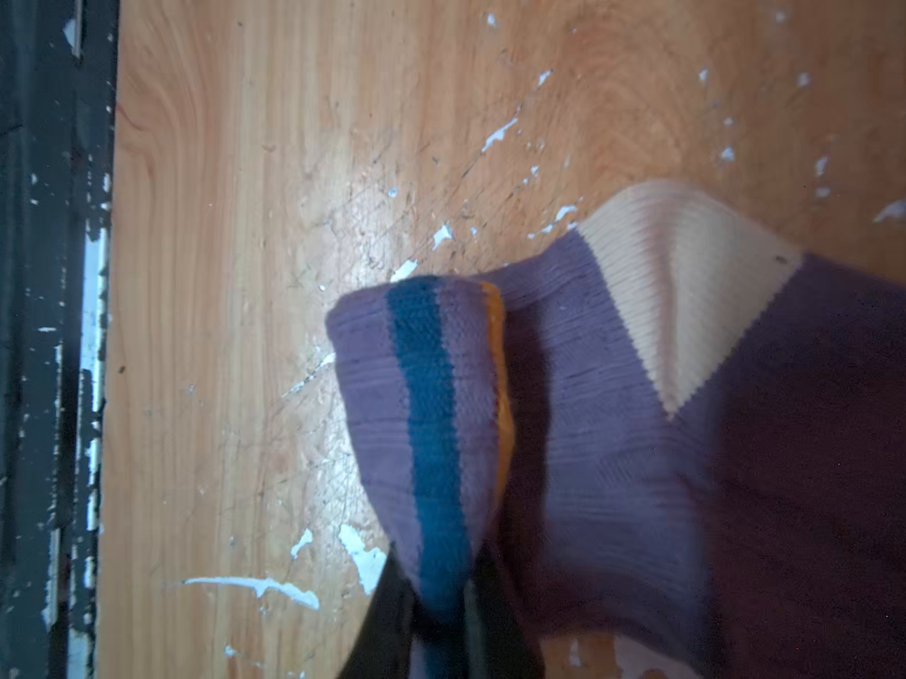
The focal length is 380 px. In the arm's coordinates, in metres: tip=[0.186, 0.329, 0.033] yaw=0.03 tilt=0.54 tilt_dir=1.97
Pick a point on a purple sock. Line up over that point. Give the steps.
Purple sock: at (612, 412)
Spot straight below the gripper: (433, 546)
Gap right in the picture: about 0.044 m
Gap up in the picture: about 0.031 m
Picture right, in the arm's axes = (cos(yaw), sin(yaw)) = (cos(0.03), sin(0.03)) = (1.000, 0.030)
Picture up, in the arm's axes = (-sin(yaw), cos(yaw)) = (-0.030, 1.000)
Move = gap right * picture right + gap up * picture up = 0.044 * (1.000, 0.030) + 0.031 * (-0.030, 1.000) = (0.043, 0.032) m
Goal = tip + move = (0.186, 0.329) + (0.043, 0.032) = (0.229, 0.361) m
Distance to move = sqrt(0.043^2 + 0.032^2) = 0.054 m
Lined up already (within 0.02 m)? 0.054 >= 0.02, so no
